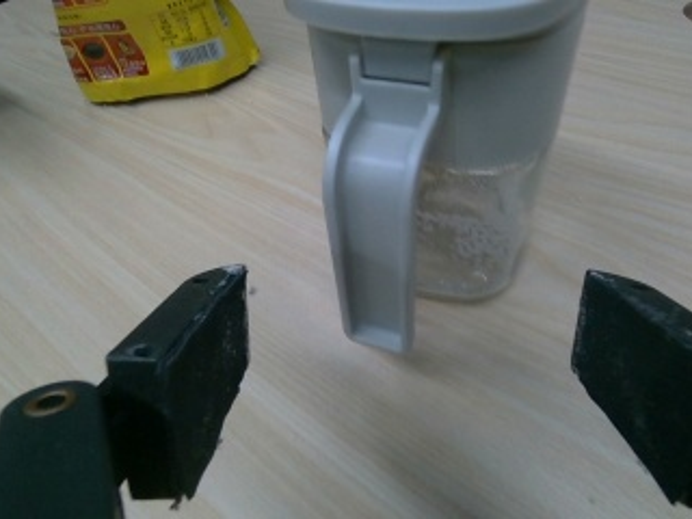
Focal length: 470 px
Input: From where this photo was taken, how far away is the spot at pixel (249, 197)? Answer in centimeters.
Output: 23.5 centimeters from the camera.
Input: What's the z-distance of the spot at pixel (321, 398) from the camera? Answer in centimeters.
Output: 16.3 centimeters from the camera.
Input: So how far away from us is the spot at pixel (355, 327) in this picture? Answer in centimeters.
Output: 14.7 centimeters, roughly.
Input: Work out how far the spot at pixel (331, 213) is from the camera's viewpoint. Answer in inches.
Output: Depth: 4.7 inches.
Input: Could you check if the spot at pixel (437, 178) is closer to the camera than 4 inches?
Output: No
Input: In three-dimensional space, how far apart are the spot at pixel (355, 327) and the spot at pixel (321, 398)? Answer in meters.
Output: Roughly 0.034 meters in a straight line.
